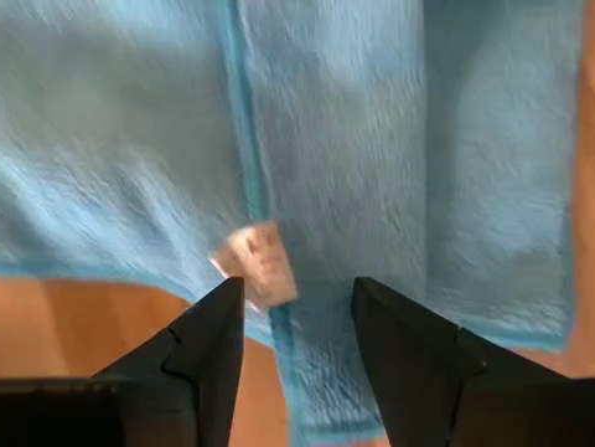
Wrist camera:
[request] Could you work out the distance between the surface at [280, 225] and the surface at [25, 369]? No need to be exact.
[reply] 9 cm
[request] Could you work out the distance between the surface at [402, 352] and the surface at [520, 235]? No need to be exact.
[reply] 8 cm
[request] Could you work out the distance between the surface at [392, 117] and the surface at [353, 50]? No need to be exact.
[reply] 2 cm
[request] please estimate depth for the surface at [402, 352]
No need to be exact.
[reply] 8 cm
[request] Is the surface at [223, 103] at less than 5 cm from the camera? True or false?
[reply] false
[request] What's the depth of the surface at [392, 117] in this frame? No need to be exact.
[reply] 12 cm
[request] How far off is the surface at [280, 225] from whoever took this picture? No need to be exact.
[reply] 12 cm
